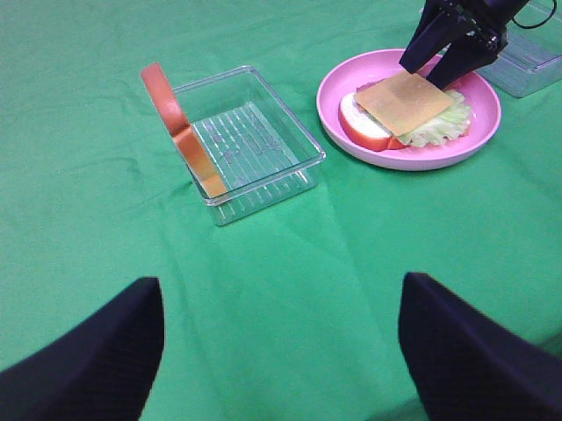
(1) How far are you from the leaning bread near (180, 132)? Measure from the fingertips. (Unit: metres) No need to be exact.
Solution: 0.29 m
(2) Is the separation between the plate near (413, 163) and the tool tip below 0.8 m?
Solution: Yes
